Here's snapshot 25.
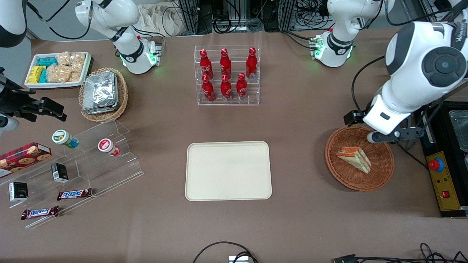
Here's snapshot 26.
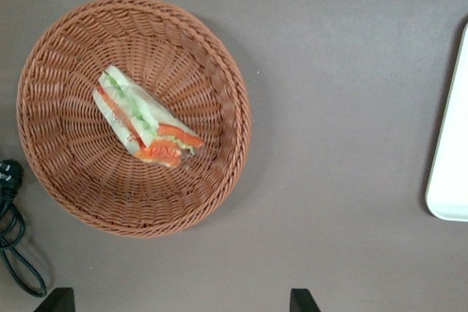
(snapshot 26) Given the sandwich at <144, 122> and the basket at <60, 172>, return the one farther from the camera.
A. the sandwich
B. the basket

B

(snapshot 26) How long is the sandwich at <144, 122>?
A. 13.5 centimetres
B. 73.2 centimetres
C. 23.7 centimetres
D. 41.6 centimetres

A

